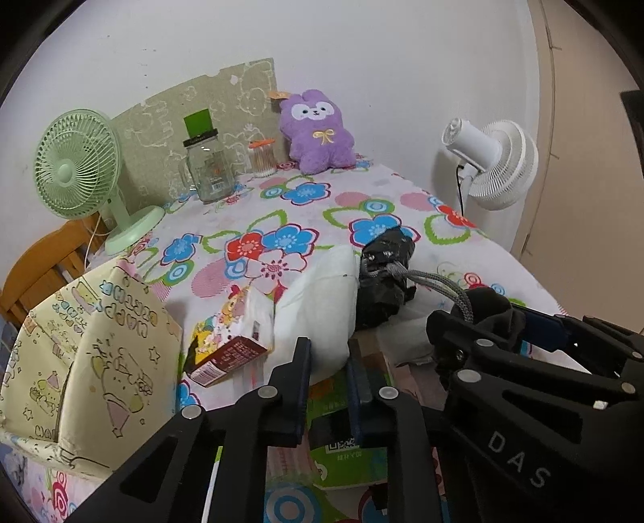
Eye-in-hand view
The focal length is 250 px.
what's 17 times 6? 17 times 6 is 102.
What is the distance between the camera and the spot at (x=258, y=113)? 46.8 cm
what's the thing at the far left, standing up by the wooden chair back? a green desk fan
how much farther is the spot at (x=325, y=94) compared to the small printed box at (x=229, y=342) 34.3 cm
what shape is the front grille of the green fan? round
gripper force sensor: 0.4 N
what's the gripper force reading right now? 0.4 N
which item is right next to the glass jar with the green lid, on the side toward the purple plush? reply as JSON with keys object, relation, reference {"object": "small tub with orange lid", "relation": "next to", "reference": "glass jar"}
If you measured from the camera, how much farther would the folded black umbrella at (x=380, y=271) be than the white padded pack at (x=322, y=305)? 5.0 cm
